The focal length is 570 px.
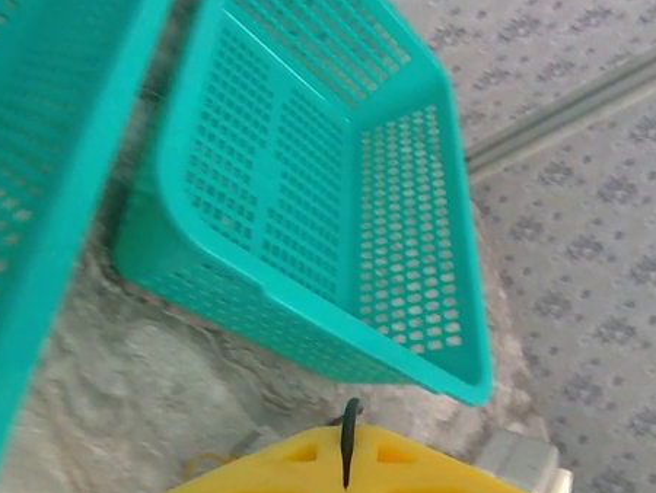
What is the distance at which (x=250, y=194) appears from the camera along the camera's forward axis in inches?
16.63

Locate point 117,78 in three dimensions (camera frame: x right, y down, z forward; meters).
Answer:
(-0.084, -0.067, 0.227)

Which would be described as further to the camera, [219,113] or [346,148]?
[346,148]

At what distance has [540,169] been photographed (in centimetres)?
82.0

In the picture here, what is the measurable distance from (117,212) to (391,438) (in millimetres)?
284

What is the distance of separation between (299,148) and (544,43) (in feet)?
1.196

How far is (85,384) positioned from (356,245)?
0.264m

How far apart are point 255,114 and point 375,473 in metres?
0.420

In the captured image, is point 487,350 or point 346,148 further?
point 346,148

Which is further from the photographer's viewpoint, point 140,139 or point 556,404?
point 556,404

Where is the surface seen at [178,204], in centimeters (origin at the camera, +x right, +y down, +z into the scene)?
(-5.9, -1.6, 22.6)

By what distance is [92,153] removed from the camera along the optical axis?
0.669ft

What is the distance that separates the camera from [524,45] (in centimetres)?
66.9

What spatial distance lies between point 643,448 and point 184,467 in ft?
1.963

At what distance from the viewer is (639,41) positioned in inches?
27.54

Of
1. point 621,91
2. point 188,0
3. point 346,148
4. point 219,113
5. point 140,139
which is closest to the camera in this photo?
point 140,139

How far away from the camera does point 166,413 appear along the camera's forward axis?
1.005 feet

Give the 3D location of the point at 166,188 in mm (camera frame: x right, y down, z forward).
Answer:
(-63, -22, 224)

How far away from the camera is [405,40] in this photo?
526 millimetres

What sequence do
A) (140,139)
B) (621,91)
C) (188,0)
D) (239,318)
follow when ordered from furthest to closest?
(621,91)
(188,0)
(140,139)
(239,318)

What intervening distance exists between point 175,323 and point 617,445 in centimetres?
60.4

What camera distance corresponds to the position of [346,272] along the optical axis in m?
0.474

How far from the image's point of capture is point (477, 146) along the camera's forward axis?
85.6cm
